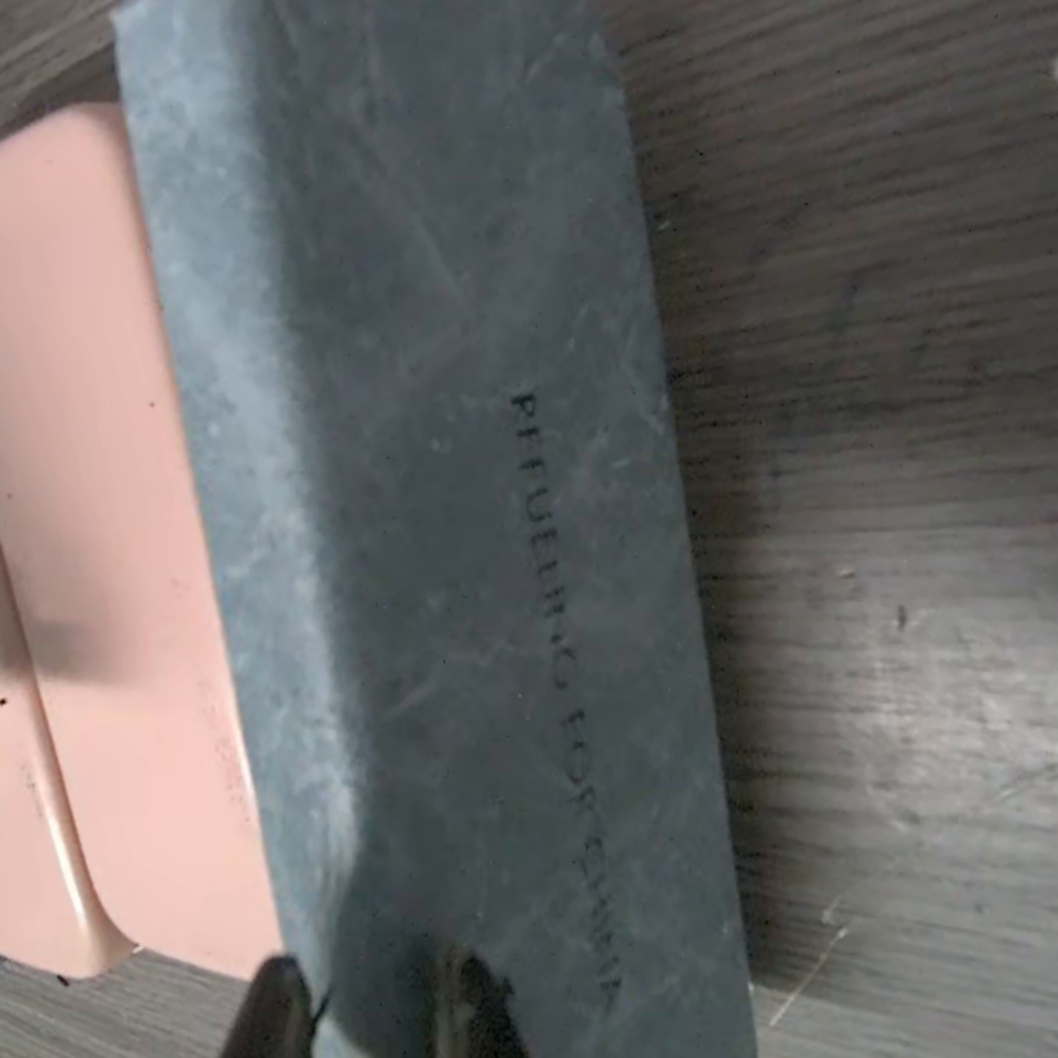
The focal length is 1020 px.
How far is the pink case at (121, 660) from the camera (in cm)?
19.7
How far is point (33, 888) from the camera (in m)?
0.247
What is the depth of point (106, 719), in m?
0.215
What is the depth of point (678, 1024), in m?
0.122
